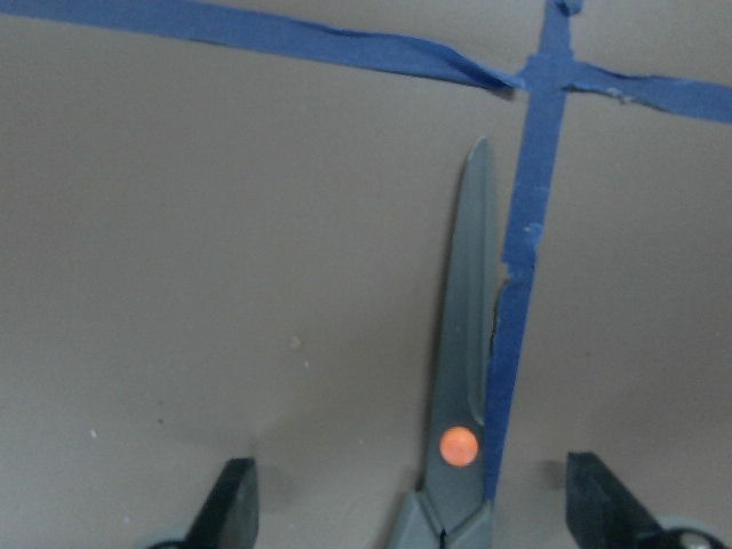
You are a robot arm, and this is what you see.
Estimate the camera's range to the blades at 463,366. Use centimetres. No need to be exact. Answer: Around 14cm.
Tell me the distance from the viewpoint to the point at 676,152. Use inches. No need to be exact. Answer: It's about 6in away.
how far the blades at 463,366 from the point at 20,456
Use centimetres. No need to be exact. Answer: The distance is about 12cm.
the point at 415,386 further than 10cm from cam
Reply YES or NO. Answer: YES
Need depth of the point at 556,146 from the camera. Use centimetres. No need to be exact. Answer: Its depth is about 14cm.
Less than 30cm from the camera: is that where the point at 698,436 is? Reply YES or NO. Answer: YES
